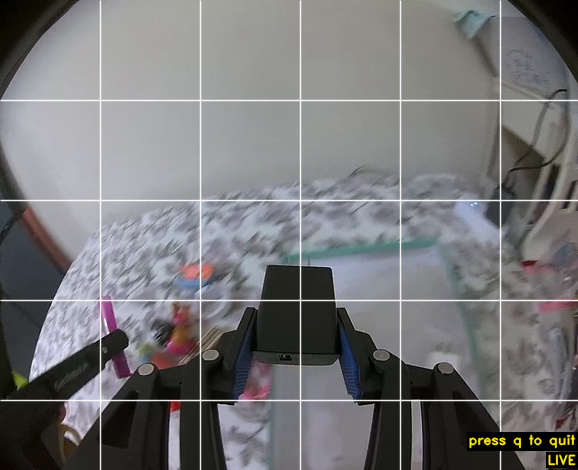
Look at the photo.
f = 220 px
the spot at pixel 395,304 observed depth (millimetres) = 258
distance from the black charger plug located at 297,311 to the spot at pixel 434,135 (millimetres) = 518
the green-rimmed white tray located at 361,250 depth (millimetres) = 297
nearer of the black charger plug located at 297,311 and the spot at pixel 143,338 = black charger plug located at 297,311
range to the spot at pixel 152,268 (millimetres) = 399
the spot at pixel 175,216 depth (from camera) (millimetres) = 508
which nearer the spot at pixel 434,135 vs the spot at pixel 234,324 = spot at pixel 234,324
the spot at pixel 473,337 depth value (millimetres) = 178
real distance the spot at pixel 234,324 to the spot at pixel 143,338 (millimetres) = 175
